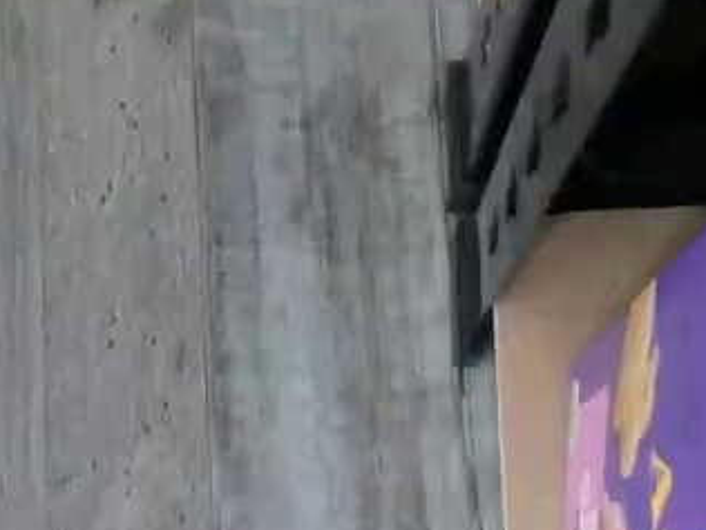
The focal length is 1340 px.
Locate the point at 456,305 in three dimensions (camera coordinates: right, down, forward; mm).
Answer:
(35, 14, 454)

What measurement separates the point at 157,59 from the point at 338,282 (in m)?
0.103

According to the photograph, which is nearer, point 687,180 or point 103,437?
point 687,180

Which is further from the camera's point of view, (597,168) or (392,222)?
(392,222)

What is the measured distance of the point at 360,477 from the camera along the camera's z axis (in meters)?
0.451

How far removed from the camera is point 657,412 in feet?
0.813

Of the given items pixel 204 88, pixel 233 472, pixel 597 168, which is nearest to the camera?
pixel 597 168

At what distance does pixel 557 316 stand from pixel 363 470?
98 mm

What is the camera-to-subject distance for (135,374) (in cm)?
45.7

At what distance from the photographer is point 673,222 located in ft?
1.313

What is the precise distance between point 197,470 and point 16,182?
0.393ft

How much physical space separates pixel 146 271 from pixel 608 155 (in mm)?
181

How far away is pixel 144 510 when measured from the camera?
446mm

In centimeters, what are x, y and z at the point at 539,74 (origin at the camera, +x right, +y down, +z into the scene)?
(4.1, -4.1, 30.1)

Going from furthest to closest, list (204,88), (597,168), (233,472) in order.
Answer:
(204,88) > (233,472) > (597,168)

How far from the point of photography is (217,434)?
0.453 metres

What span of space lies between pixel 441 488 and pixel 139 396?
10.7cm

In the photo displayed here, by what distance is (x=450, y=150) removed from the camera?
471 millimetres

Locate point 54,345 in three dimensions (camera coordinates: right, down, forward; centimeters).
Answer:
(-10.2, 2.7, 45.9)

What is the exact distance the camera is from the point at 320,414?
1.496ft

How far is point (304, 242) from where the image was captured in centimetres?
47.1

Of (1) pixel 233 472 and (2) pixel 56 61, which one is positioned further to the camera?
(2) pixel 56 61

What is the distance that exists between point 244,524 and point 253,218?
10.7 centimetres
